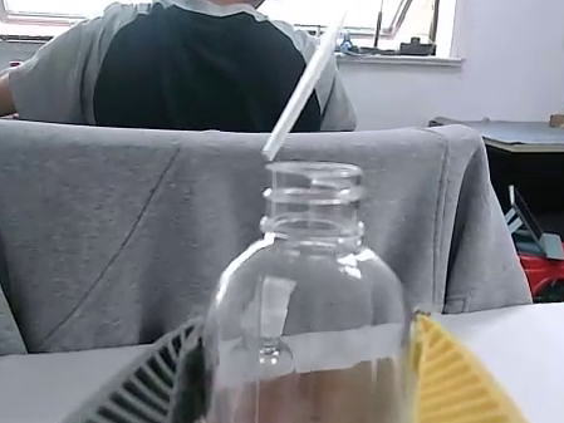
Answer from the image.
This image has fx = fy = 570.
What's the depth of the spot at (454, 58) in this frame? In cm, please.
258.1
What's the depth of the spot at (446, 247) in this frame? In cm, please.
51.5
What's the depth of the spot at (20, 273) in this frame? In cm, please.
42.8
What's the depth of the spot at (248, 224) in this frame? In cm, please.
46.2
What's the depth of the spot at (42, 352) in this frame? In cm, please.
44.4
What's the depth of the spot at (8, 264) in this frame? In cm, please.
42.4
